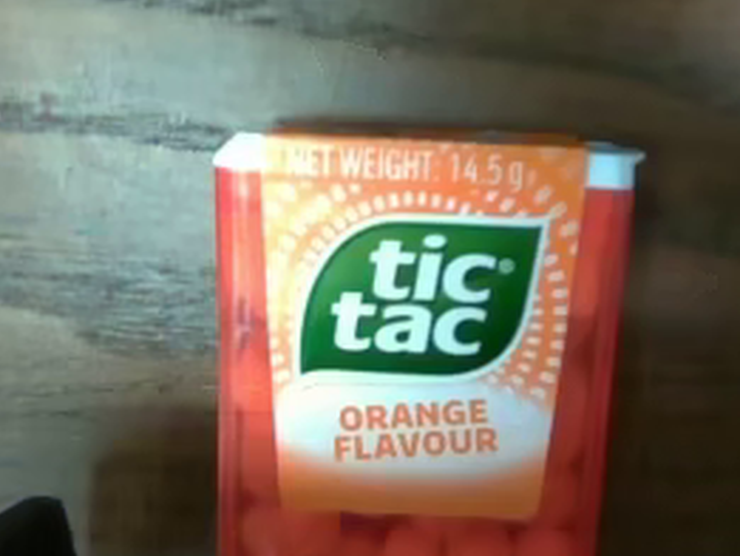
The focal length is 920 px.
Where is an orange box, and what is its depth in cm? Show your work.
Pixel: (423, 251)
Edge pixels: (219, 434), (605, 434)
Apparent size = 605 - 219 = 386 px
Real size: about 3.7 cm
Distance = focal length * real size / apparent size = 920 * 3.7 / 386 = 8.8 cm
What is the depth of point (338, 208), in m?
0.081
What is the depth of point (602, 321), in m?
0.085
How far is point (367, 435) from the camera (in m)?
0.085
